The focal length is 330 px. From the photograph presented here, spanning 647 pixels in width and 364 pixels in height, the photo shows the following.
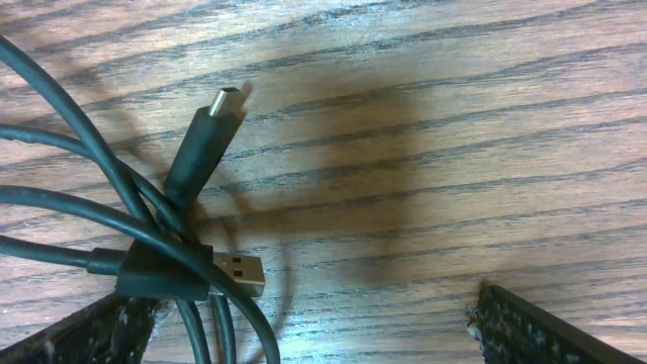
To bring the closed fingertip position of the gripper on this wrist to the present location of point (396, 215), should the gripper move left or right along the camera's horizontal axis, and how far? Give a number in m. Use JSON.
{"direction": "right", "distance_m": 0.022}

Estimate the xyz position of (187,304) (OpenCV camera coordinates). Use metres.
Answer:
(-0.037, 0.034, 0.090)

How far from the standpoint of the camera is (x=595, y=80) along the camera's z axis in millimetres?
82

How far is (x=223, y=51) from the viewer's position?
0.083 metres

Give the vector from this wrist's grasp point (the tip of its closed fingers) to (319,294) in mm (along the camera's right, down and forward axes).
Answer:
(0, -1, 3)

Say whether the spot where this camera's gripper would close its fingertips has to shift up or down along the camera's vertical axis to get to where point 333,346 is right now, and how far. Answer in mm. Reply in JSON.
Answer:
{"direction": "down", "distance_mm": 17}

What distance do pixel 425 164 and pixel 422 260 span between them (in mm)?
28

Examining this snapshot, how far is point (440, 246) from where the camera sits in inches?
3.69

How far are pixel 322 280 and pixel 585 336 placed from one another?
61mm

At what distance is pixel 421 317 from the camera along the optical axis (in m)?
0.099

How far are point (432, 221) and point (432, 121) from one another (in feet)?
0.091

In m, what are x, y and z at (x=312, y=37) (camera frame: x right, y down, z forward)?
(-0.002, -0.036, 0.082)

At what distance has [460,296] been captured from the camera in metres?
0.097

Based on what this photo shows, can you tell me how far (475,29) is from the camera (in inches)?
3.17

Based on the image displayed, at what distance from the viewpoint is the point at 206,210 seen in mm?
93

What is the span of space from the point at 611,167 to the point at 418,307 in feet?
0.214

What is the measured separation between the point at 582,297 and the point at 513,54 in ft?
0.244

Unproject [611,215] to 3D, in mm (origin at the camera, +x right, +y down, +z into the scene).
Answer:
(81, 10, 90)

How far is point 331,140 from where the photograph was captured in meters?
0.088

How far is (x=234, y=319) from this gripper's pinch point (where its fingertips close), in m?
0.029

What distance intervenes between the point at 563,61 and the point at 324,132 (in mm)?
63

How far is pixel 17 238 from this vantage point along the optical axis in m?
0.097
